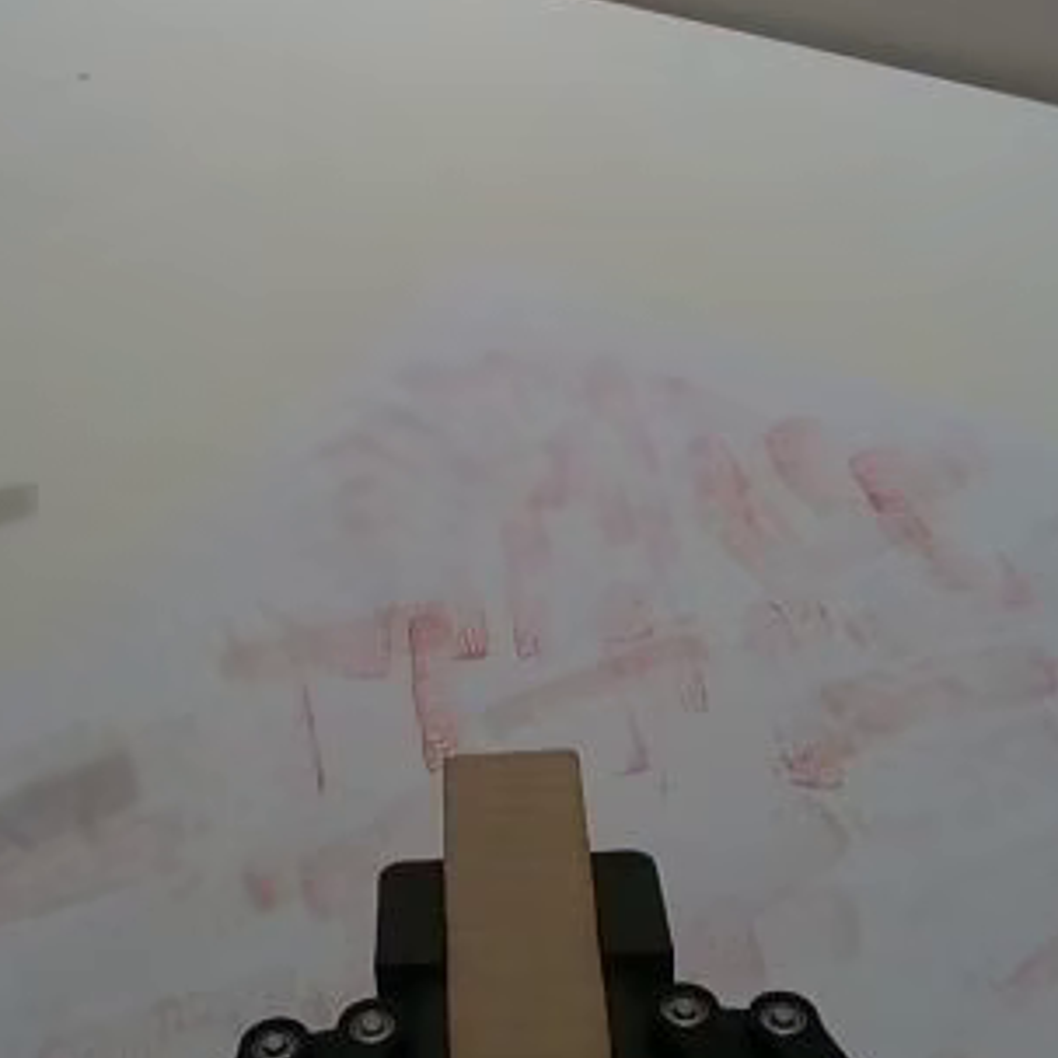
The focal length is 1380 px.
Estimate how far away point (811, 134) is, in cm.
38.3
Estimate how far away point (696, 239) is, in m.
0.35
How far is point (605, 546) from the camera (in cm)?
26.7
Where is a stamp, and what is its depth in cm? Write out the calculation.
Location: (525, 951)
Opposite edges: (444, 969), (605, 963)
Size in pixels = √((605 − 444)² + (969 − 963)²) = 161 px
True size ≈ 1.8 cm
Distance from the camera = focal length × true size ÷ size in pixels = 1380 × 1.8 ÷ 161 = 15.4 cm
